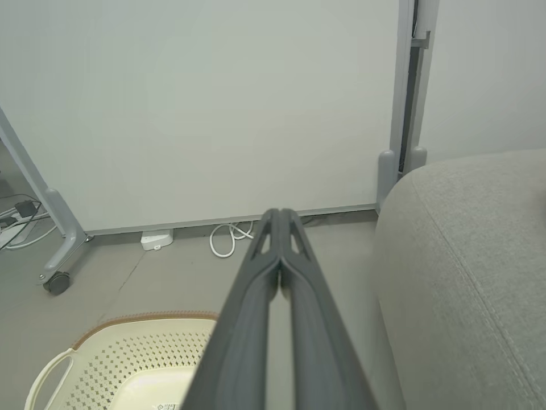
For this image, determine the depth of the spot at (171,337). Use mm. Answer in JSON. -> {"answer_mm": 522}
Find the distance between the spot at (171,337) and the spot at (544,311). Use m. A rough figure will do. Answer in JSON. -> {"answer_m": 0.54}
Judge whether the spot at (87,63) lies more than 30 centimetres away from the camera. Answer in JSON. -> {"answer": true}
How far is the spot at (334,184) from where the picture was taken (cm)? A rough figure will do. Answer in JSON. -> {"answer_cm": 77}
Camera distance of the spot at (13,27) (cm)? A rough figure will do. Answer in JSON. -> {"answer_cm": 59}
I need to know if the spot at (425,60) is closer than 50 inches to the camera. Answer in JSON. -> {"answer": true}
